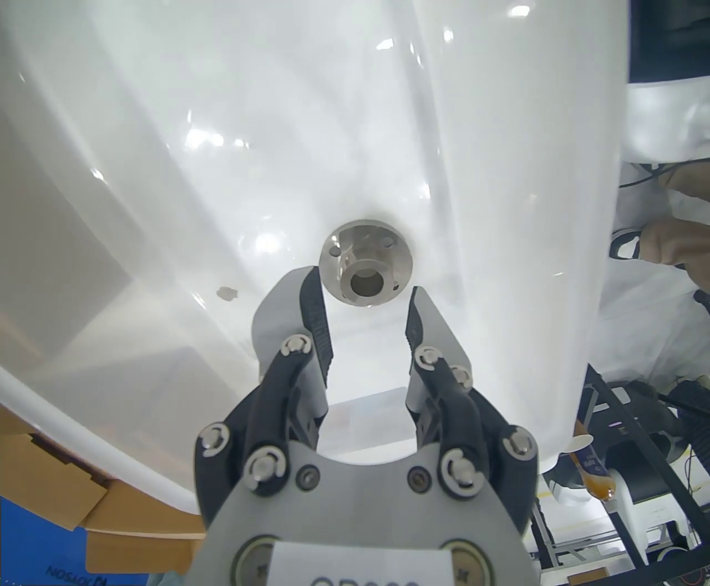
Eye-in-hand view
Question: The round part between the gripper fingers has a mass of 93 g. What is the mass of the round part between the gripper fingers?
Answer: 93 g

Question: Find the distance between the spot at pixel x=207, y=309 and the camera.
Answer: 18.3 cm.

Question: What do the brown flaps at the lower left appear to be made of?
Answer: Cardboard

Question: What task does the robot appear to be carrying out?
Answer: Picking up a part

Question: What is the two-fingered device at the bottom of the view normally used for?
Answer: It is normally used for grasping and holding objects.

